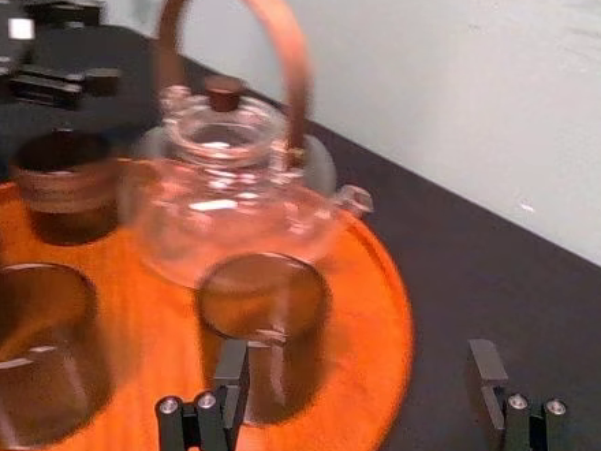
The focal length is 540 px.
[request] What is the depth value of the point at column 506, row 257? Tell me briefly.
[reply] 0.409 m.
[request] What is the depth value of the point at column 146, row 258? Tell me briefly.
[reply] 0.359 m.
[request] What is the depth value of the point at column 491, row 127? Tell me briefly.
[reply] 0.450 m.
[request] What is the depth value of the point at column 86, row 298? Tell me briefly.
[reply] 0.275 m.
[request] What is the depth value of the point at column 600, row 88? Tell me briefly.
[reply] 0.370 m.
[request] What is the depth value of the point at column 588, row 351? Tell me briefly.
[reply] 0.331 m.
[request] Depth of the point at column 235, row 22 from the viewer? Tell me briefly.
[reply] Approximately 0.666 m.
